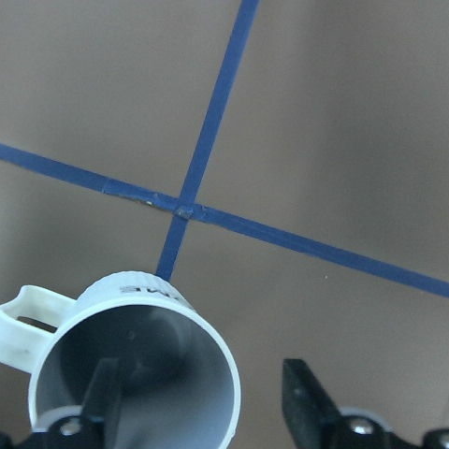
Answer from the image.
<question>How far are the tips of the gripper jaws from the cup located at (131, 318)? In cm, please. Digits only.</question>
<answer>11.4</answer>
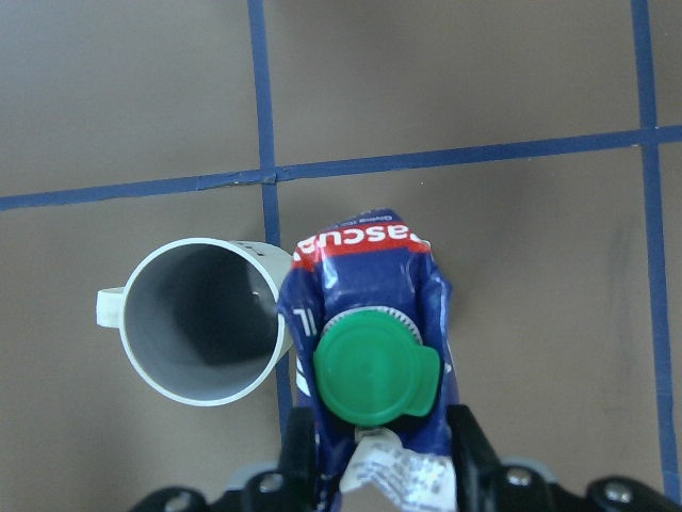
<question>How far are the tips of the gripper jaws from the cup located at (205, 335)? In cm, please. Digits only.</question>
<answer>18.5</answer>
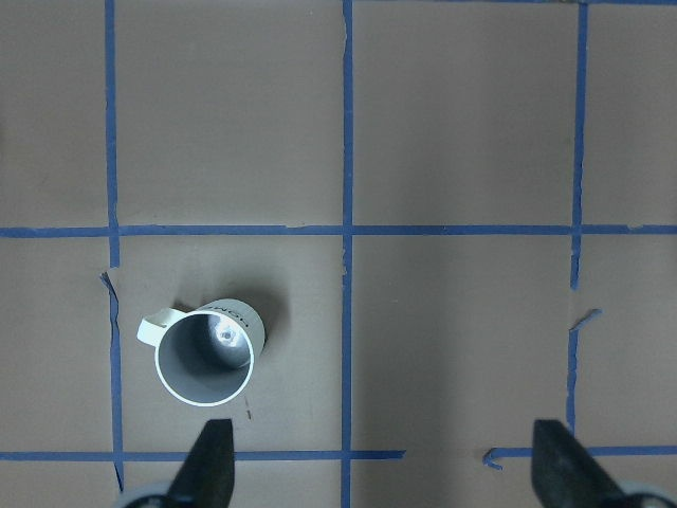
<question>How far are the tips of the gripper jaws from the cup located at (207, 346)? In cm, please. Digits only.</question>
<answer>38.8</answer>
